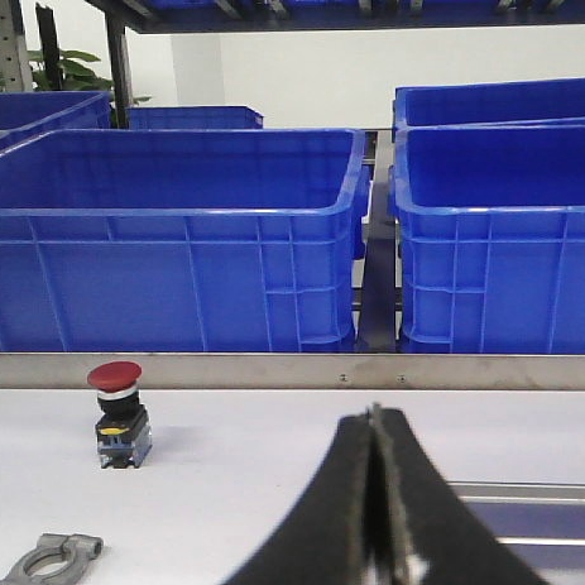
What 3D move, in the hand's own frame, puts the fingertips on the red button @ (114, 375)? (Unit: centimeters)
Left by 19.0 centimetres, down by 15.4 centimetres, forward by 31.5 centimetres.
